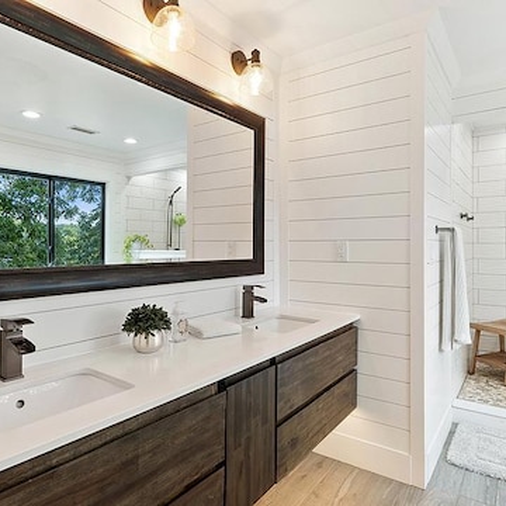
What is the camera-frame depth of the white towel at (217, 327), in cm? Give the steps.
Opposite edges: (187, 330), (241, 325)
Real size parallel to the image plane: about 24.8 cm
Apparent size = sqrt((241 - 187)^2 + (330 - 325)^2) = 54 px
Focal length: about 410 px
Distance = focal length * real size / apparent size = 410 * 24.8 / 54 = 188.3 cm
